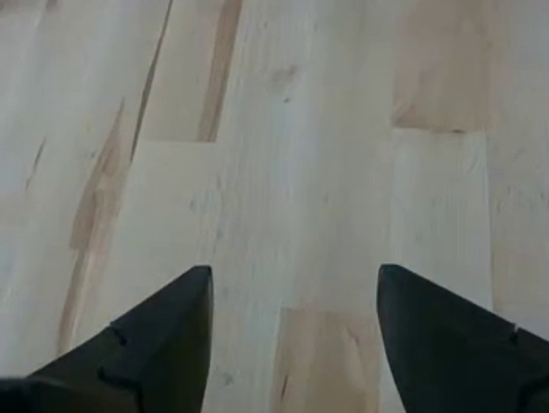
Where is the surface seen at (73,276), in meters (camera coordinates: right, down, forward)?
(-0.099, 0.034, 0.243)

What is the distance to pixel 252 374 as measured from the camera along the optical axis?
0.216 m

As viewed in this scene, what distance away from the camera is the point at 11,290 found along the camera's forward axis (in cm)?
24.4

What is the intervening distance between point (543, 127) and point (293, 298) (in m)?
0.143

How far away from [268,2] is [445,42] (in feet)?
0.335

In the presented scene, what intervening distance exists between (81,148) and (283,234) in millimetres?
123

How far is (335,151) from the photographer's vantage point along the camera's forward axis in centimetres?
25.0

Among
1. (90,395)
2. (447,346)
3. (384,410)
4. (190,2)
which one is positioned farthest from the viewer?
(190,2)

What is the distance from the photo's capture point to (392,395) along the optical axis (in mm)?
207

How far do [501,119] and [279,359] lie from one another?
0.505 feet

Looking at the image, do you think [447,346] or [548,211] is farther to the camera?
[548,211]

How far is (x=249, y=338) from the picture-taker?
22.2 cm

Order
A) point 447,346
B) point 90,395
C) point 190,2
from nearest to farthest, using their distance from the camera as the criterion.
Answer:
1. point 90,395
2. point 447,346
3. point 190,2

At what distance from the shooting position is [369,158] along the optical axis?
9.73 inches

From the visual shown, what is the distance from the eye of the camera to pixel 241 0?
0.295m

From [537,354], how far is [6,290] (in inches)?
9.60

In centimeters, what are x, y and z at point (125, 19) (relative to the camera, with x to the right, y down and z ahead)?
(-9.2, -11.4, 30.1)

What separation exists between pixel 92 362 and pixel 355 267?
0.174 m

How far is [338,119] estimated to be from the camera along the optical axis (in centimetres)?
25.7

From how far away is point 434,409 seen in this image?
83 millimetres

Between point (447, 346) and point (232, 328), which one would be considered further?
point (232, 328)

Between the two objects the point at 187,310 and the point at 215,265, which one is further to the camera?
the point at 215,265

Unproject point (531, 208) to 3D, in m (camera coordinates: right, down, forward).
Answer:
(0.113, 0.001, 0.228)
